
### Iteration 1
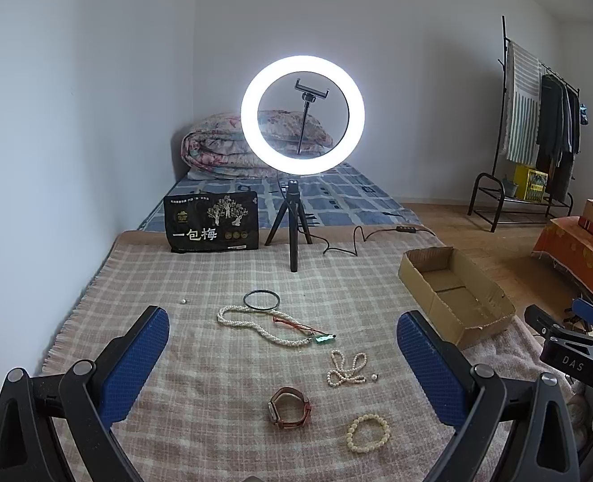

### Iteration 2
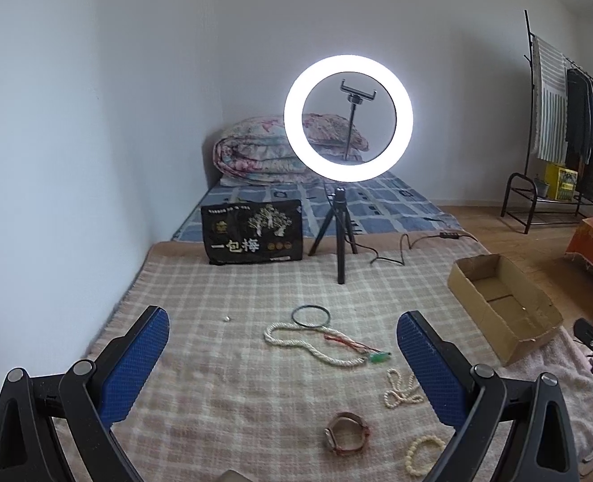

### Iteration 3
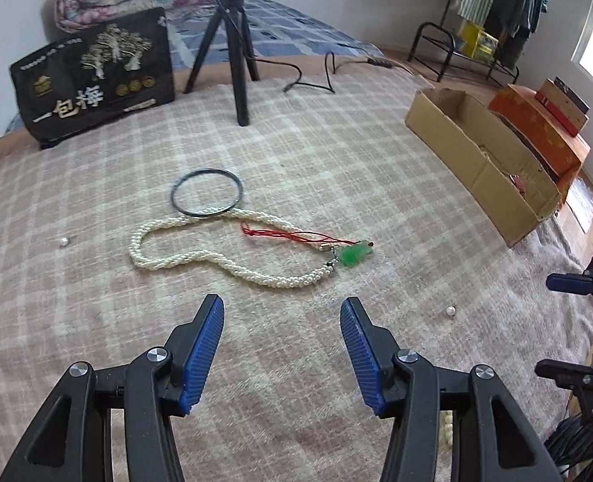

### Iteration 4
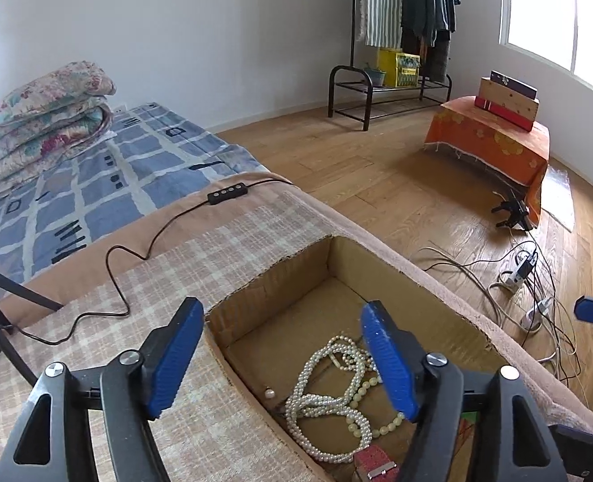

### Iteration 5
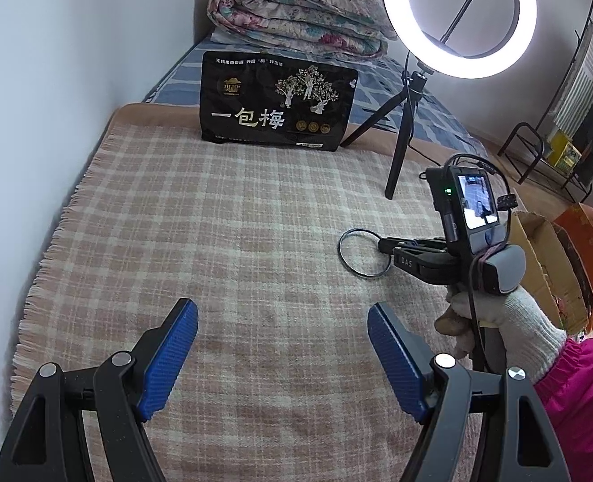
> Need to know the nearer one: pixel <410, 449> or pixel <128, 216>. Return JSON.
{"value": "pixel <410, 449>"}
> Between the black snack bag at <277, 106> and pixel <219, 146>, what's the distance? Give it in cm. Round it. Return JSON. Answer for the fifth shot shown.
{"value_cm": 11}
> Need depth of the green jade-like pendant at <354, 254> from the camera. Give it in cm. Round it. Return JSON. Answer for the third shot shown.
{"value_cm": 24}
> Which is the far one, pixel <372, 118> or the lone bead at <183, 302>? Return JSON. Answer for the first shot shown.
{"value": "pixel <372, 118>"}
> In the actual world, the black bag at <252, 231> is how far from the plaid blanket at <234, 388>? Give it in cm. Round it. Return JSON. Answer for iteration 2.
{"value_cm": 37}
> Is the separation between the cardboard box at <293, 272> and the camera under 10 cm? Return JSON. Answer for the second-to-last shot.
{"value": false}
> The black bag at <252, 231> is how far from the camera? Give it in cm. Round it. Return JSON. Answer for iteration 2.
{"value_cm": 63}
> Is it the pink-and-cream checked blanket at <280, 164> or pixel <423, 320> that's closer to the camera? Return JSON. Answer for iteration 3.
{"value": "pixel <423, 320>"}
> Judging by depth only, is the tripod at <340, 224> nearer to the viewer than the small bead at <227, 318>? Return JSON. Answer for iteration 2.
{"value": false}
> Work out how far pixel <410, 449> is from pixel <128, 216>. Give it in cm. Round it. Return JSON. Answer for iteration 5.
{"value_cm": 41}
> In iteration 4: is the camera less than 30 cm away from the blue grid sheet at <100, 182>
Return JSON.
{"value": false}
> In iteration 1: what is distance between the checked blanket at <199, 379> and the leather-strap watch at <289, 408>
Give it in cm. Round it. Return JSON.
{"value_cm": 14}
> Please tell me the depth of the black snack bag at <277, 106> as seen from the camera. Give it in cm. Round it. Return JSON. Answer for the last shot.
{"value_cm": 38}
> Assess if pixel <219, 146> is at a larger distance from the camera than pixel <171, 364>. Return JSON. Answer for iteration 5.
{"value": true}
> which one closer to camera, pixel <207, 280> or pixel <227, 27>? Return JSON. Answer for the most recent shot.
{"value": "pixel <207, 280>"}
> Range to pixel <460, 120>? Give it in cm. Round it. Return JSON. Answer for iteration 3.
{"value_cm": 42}
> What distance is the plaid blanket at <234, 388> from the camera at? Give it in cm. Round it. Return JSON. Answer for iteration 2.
{"value_cm": 35}
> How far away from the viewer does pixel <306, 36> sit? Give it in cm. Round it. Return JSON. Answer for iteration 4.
{"value_cm": 149}
